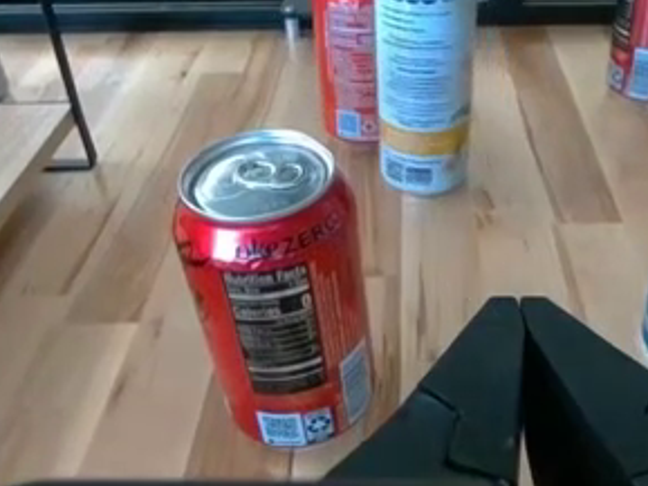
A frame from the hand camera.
In this image, is point (297, 68) over 0.37 m away from the camera? True or false?
True
the camera and point (108, 229) more than 0.26 m apart? True or false?
True
quick check: point (449, 187) or point (496, 101) closer to cam?
Point (449, 187)
Depth reading at point (306, 402) in m? No need to be exact.
0.29 m
Depth to point (362, 357), please. I need it in m. No need to be exact.
0.30 m
Please compute the straight-line distance between point (306, 402) and point (449, 187). I need it in m. No need to be exact.
0.21 m
